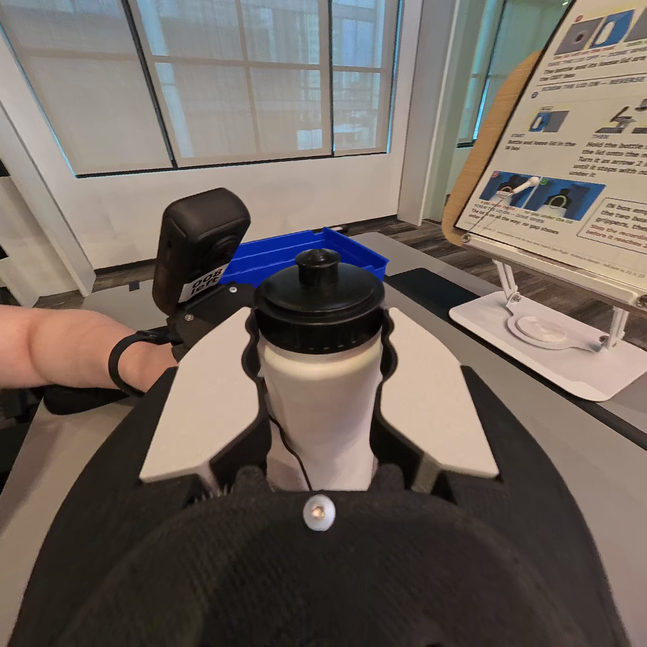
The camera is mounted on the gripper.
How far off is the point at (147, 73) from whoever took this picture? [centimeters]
Around 199.5 cm

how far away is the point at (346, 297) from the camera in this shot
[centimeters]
Around 12.0 cm

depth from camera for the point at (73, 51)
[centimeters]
Around 179.4 cm

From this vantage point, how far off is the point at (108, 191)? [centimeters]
Around 217.0 cm

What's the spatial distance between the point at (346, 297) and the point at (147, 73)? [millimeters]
Around 2924 mm

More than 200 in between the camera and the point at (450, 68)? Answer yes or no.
No

